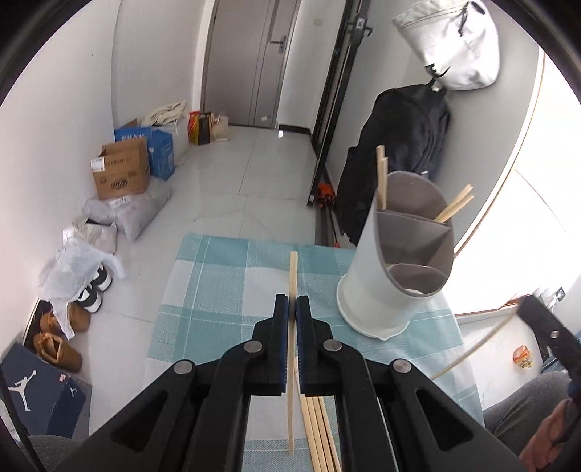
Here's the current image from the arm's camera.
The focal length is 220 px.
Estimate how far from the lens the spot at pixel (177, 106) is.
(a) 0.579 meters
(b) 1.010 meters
(b) 1.010 meters
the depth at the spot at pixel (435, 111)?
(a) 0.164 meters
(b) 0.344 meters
(b) 0.344 meters
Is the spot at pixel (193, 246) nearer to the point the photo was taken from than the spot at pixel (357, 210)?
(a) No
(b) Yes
(b) Yes
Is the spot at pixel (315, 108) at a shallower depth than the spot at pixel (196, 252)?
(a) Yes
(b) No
(b) No
